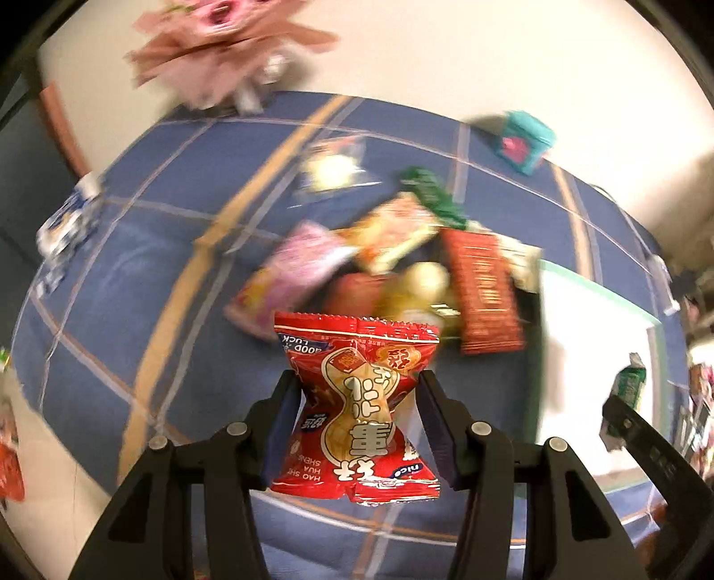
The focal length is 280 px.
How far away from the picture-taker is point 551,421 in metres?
0.19

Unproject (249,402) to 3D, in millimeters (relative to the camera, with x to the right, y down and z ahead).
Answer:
(-81, 74, 190)

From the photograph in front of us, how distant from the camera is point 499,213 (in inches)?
11.48

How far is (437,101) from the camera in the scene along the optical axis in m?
0.38

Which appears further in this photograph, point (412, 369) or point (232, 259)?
point (232, 259)

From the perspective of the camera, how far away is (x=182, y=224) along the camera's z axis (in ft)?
0.85

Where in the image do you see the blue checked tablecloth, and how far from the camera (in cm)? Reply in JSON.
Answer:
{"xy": [147, 249], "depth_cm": 24.3}

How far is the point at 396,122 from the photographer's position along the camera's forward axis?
36.7 centimetres

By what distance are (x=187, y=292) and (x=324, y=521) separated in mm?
230

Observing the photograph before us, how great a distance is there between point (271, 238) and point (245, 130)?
0.827 feet

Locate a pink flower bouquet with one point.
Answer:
(222,40)

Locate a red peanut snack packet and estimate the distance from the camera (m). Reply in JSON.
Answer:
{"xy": [357, 401], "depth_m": 0.097}

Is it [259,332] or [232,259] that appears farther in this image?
[232,259]

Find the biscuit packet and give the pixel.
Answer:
(627,383)

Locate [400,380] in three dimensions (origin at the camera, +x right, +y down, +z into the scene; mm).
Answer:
(18, 30, 106)

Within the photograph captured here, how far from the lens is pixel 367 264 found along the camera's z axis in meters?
0.22

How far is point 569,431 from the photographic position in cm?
18.6

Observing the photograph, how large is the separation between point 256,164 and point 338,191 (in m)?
0.14

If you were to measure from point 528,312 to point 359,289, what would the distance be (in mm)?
180

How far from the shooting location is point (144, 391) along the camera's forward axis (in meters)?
0.18
